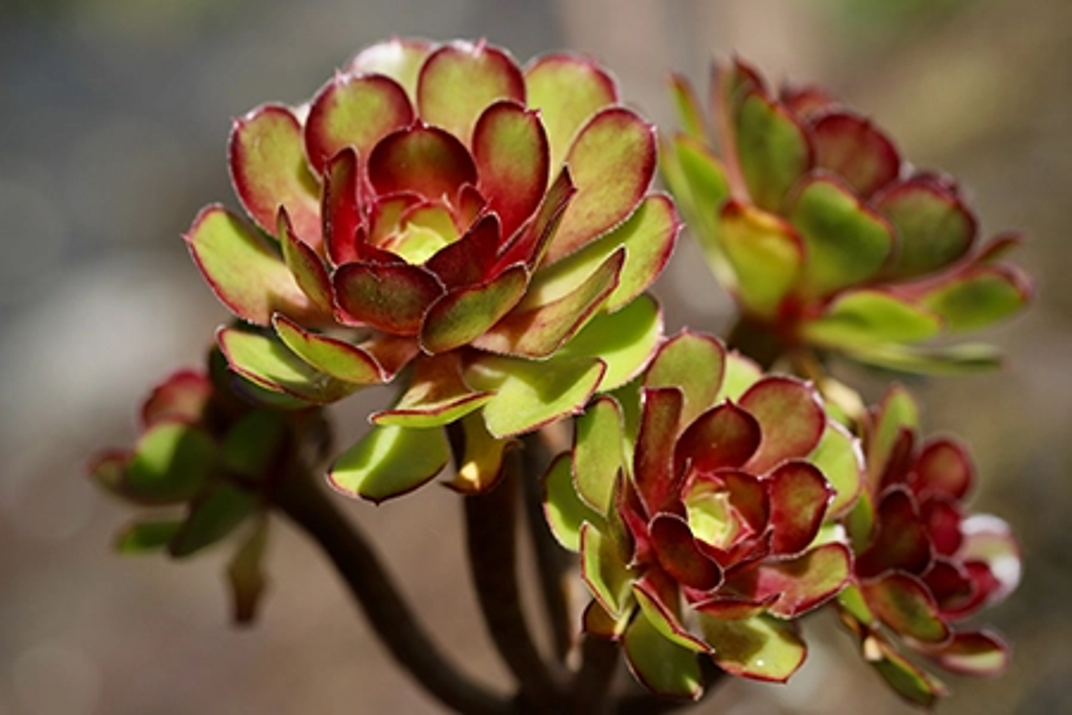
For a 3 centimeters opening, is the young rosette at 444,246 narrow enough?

no

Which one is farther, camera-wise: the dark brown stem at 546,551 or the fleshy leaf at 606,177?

The dark brown stem is further.

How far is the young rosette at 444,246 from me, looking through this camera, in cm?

The depth is 33.4 centimeters.

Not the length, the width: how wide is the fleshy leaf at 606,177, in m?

Close to 0.014 meters.

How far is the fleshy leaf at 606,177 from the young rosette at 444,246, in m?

Around 0.030 meters.

